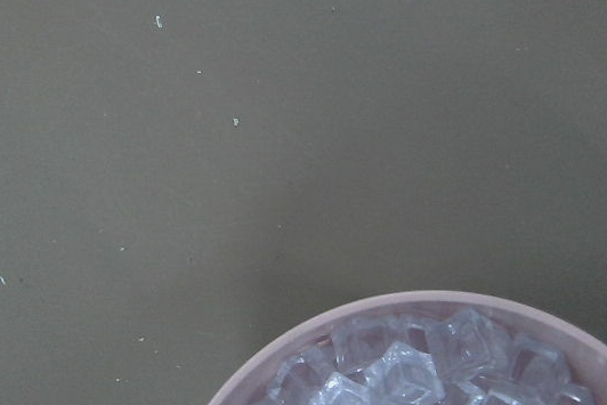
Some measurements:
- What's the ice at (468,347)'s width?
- 1.1 inches
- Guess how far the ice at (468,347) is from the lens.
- 8.6 inches
